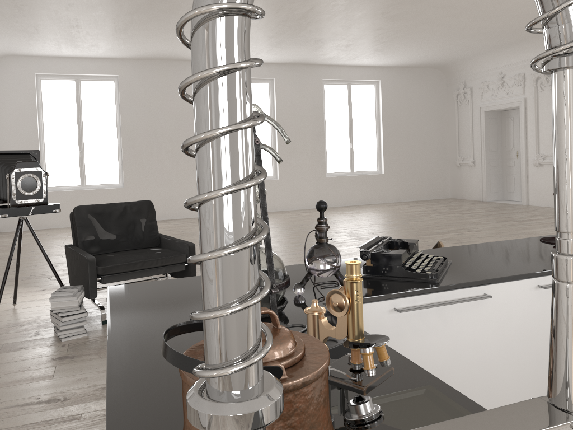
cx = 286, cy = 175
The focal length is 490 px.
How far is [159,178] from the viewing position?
11.9m

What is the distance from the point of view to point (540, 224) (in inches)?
346

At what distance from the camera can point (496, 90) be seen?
12.8 metres

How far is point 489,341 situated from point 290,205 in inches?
443

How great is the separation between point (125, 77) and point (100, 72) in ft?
1.82

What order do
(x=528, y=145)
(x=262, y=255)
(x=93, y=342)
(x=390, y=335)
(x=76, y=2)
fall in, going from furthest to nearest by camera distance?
(x=528, y=145) > (x=76, y=2) > (x=93, y=342) > (x=390, y=335) > (x=262, y=255)

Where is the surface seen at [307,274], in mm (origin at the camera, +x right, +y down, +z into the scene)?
(69, 325, 1630)

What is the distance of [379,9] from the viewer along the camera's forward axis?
27.5 feet

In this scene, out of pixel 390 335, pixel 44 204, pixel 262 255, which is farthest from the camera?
pixel 44 204

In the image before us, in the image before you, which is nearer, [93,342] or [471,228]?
[93,342]

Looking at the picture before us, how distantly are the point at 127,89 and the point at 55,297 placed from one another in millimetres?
8481

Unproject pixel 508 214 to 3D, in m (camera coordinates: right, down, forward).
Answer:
(4.69, 0.82, 10.45)

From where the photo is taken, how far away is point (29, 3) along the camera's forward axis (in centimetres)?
741

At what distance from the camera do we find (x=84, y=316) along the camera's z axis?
3.91 metres

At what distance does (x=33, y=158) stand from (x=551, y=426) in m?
5.22

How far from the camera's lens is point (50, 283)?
5793 millimetres

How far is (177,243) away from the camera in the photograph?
4.81 metres

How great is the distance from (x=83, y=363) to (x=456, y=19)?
334 inches

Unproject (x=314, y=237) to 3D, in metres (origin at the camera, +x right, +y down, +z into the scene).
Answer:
(0.47, 1.05, 8.35)

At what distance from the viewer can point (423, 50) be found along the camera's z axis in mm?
11883

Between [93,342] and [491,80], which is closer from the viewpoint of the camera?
[93,342]

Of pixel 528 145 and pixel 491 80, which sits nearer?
pixel 528 145

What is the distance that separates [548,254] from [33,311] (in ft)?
14.6
